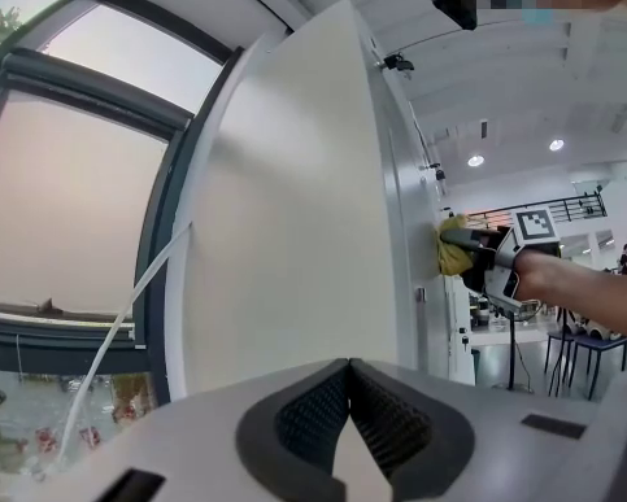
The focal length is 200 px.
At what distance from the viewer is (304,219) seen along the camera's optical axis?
15.4 cm

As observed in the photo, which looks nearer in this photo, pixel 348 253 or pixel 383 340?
pixel 383 340

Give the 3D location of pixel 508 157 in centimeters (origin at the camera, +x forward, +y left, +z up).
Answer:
(333.3, -482.1, 255.3)

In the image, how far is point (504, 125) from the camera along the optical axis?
2702mm

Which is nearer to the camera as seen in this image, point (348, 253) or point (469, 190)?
point (348, 253)

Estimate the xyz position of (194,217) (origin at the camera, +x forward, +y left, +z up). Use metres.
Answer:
(0.403, 0.260, 0.075)

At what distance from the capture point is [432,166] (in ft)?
1.398

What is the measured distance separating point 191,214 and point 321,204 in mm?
409

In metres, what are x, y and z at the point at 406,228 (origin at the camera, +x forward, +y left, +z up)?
(0.139, -0.071, 0.018)

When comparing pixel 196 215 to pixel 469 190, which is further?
pixel 469 190

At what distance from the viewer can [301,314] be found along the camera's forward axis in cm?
13.9

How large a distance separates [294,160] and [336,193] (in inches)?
2.75

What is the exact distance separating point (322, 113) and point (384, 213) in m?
0.132

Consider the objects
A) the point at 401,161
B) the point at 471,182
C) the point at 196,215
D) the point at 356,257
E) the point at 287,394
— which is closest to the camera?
the point at 287,394

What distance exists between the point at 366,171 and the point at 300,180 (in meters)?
0.062

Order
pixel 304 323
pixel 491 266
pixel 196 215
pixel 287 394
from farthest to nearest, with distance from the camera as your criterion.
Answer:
pixel 196 215 → pixel 491 266 → pixel 304 323 → pixel 287 394

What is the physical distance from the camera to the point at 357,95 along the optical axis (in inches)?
5.80

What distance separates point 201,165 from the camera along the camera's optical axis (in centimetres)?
48.2

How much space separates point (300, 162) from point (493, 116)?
205.9cm

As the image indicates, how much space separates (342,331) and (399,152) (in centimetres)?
17.5

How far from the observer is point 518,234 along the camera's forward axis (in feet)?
0.630

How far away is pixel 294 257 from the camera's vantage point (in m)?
0.152

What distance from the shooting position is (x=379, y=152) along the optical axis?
0.121m
